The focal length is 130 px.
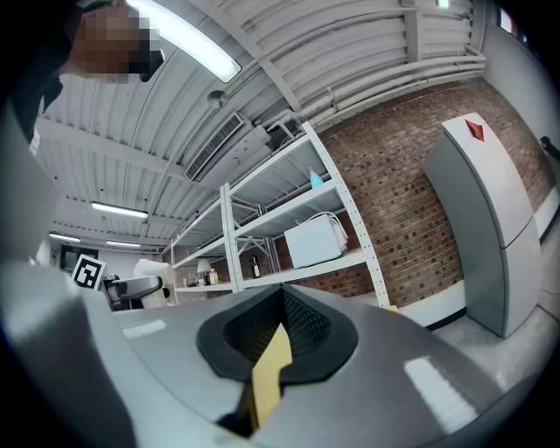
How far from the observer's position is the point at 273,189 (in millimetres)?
1375

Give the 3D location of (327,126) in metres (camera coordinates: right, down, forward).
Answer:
(0.541, -1.188, 1.443)

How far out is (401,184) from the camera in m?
1.01

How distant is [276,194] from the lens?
58.56 inches

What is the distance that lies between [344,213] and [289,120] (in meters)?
1.21

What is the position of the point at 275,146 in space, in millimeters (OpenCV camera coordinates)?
(-142, -1009, 1694)

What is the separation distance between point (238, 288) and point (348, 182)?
4.724ft

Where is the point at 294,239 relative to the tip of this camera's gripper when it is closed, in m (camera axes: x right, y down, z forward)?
(0.062, 0.070, 0.684)

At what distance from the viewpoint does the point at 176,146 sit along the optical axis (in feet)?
4.55

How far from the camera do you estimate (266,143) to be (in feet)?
5.04

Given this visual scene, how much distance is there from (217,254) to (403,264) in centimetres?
207.7

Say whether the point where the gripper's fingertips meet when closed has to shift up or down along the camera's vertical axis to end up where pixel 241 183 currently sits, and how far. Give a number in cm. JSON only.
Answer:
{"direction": "up", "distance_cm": 37.5}

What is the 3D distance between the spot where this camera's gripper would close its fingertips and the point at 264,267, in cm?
164.7

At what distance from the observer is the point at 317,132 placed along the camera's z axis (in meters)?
1.51

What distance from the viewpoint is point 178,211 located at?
8.988 feet

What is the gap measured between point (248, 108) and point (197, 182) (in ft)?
4.37

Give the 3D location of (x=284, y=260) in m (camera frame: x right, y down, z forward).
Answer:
(-0.007, 0.473, 1.465)

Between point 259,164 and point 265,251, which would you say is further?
point 259,164

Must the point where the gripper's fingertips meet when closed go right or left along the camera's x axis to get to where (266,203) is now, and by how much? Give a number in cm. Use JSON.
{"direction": "left", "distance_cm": 22.8}

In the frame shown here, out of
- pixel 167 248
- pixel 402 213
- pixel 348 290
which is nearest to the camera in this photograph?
pixel 402 213

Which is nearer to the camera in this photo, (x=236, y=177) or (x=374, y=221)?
(x=374, y=221)

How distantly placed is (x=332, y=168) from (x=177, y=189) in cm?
277.2

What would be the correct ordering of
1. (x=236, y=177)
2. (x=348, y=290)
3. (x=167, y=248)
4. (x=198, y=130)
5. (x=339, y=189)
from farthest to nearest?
(x=167, y=248) → (x=236, y=177) → (x=198, y=130) → (x=348, y=290) → (x=339, y=189)

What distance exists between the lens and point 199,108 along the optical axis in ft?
3.56

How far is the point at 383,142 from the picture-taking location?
1.12 metres

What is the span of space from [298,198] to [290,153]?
1.246ft

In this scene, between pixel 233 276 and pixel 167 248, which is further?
pixel 167 248
